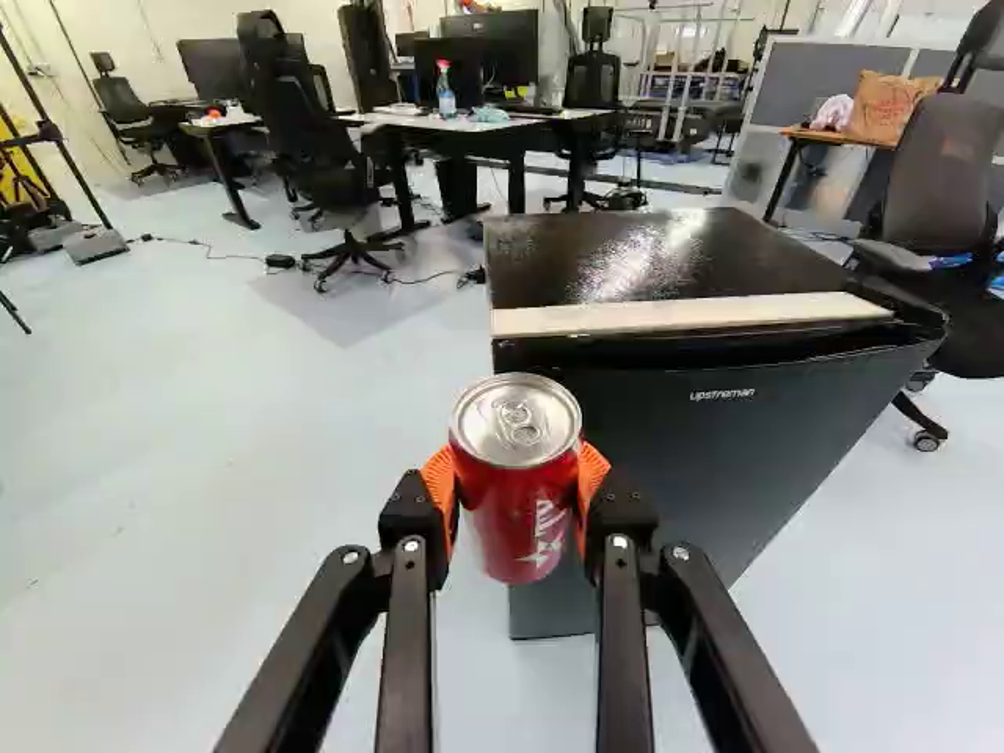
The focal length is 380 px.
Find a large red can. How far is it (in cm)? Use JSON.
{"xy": [518, 422], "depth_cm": 15.8}
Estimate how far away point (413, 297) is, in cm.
217.5
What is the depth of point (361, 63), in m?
3.640
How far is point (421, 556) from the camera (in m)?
0.122
